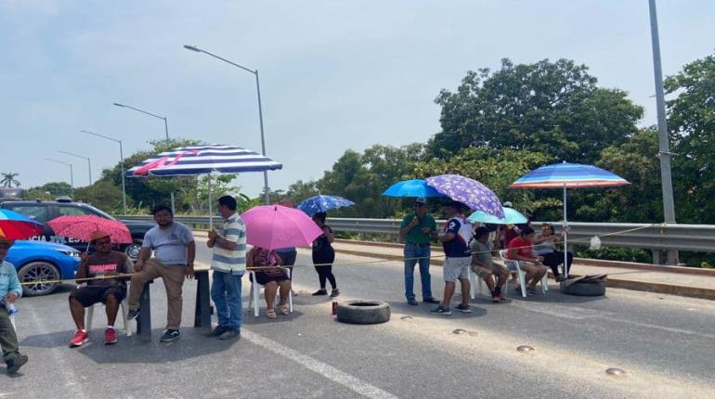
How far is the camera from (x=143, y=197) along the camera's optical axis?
179ft

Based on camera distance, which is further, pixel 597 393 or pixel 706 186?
pixel 706 186

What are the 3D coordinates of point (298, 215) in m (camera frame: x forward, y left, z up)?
(7.82, 0.80, -0.22)

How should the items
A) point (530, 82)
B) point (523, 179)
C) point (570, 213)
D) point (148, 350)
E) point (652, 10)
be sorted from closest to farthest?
1. point (148, 350)
2. point (523, 179)
3. point (652, 10)
4. point (570, 213)
5. point (530, 82)

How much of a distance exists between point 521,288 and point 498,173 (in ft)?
37.1

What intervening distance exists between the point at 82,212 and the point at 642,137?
21014mm

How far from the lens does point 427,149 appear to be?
112ft

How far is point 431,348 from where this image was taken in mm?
6270

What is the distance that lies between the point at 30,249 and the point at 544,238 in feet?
30.1

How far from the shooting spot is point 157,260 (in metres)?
6.77

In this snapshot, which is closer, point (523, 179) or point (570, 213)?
point (523, 179)

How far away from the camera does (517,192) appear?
65.6ft

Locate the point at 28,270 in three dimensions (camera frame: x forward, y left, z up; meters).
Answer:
(10.30, 5.86, -1.26)

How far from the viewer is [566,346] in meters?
6.36

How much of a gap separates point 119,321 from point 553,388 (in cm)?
571

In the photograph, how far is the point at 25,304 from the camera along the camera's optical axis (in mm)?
9492

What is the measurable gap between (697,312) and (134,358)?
7401 mm

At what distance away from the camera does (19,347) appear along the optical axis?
6629mm

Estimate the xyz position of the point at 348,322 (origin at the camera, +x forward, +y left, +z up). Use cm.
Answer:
(761, 12, -162)

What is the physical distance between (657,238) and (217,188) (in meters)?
29.1

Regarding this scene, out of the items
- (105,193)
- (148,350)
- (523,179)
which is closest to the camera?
(148,350)

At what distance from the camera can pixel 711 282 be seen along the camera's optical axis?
9773 millimetres

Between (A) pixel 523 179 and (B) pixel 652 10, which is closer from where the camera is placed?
(A) pixel 523 179
